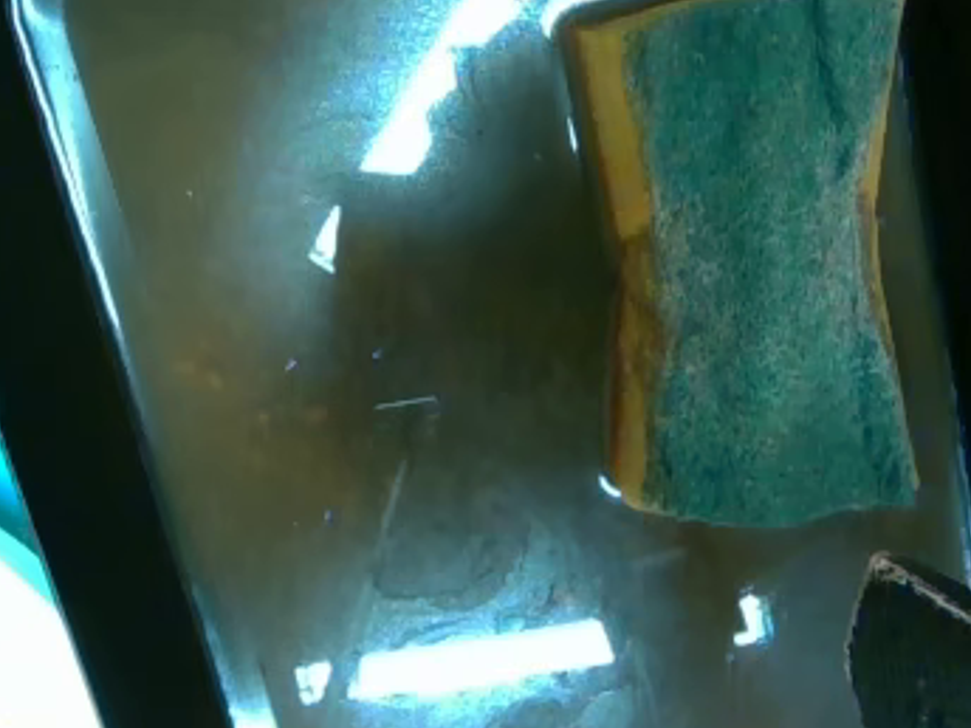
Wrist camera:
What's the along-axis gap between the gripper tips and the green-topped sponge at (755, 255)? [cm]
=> approx. 7.4 centimeters
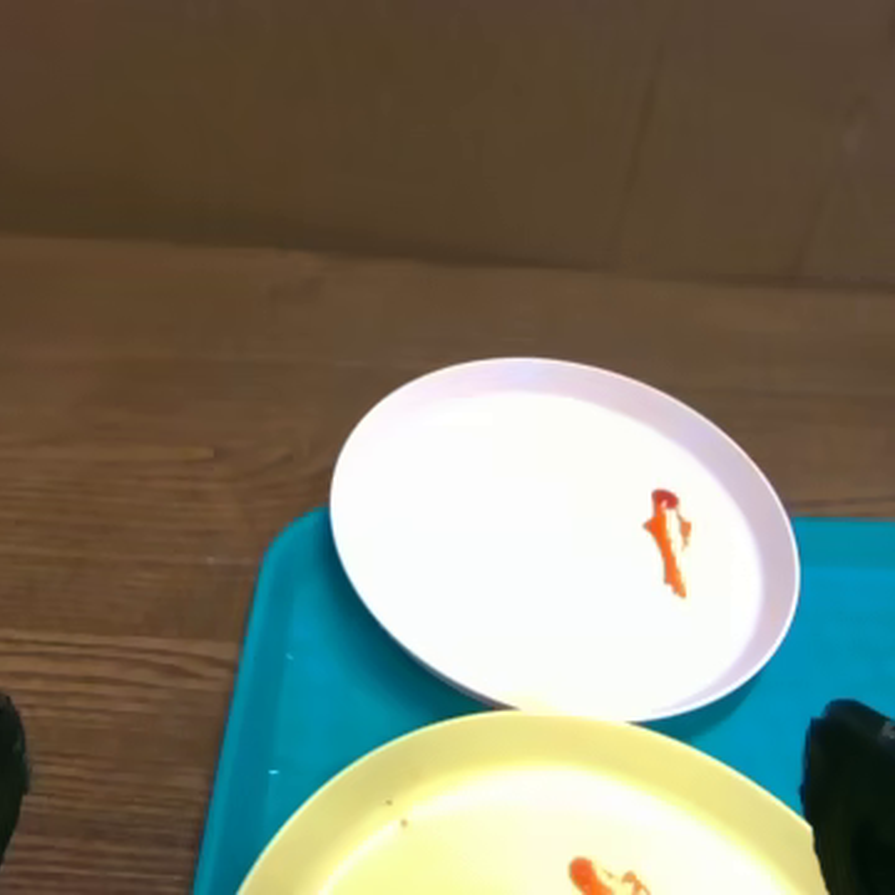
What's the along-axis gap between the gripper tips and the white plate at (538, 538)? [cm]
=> approx. 21.8 centimeters
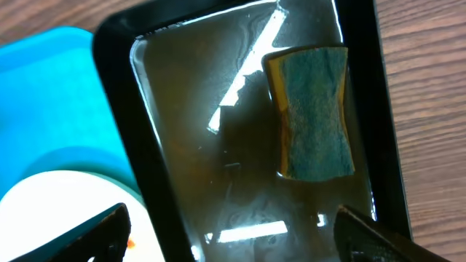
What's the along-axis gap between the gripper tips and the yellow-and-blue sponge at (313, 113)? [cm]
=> approx. 8.6 centimeters
